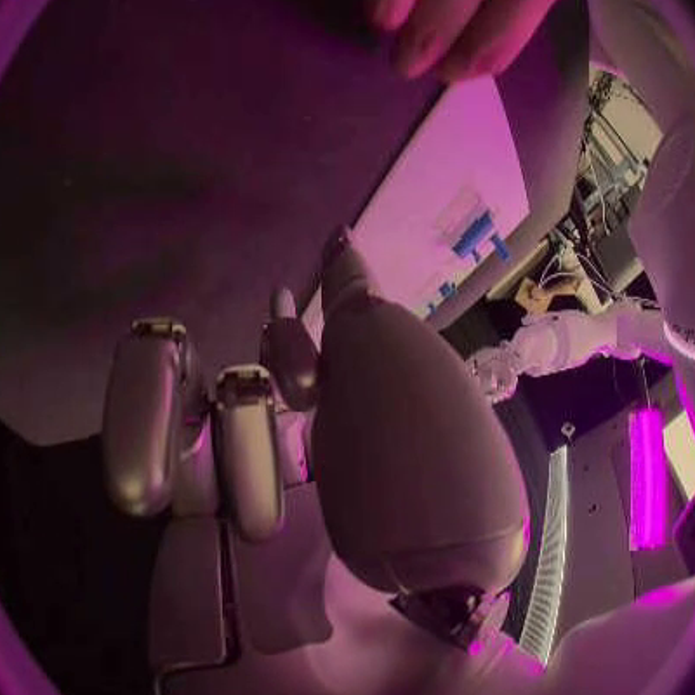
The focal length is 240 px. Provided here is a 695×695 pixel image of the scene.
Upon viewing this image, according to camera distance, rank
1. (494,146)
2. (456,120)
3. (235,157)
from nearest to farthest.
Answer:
(235,157) → (456,120) → (494,146)

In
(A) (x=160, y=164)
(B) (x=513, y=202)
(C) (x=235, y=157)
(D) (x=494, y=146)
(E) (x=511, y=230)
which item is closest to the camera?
(A) (x=160, y=164)

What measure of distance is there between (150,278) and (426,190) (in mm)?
239

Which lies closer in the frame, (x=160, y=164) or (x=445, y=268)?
(x=160, y=164)

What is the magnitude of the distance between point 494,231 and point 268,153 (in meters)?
0.364

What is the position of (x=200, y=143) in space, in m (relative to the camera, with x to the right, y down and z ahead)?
(-0.076, -0.084, 0.088)

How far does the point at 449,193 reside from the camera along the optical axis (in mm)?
210

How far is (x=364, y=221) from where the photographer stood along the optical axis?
0.192m

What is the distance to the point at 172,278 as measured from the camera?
0.141 metres

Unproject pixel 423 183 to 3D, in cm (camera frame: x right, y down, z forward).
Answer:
(6.8, -11.8, 18.4)

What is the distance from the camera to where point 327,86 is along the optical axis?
95mm

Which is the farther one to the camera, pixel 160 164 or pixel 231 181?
pixel 231 181

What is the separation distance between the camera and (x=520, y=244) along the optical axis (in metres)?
0.483

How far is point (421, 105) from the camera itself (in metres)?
0.123

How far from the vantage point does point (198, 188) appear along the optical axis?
0.106 meters

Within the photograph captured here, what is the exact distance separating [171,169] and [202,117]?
2.9cm

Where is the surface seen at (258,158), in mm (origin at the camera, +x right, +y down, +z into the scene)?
(-52, -87, 112)

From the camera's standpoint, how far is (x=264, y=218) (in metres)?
0.147

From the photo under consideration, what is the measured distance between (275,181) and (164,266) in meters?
0.092

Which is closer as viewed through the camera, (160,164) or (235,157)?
(160,164)

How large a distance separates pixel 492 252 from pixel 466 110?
37.6 centimetres

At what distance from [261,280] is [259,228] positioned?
49 mm

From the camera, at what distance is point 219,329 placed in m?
0.214
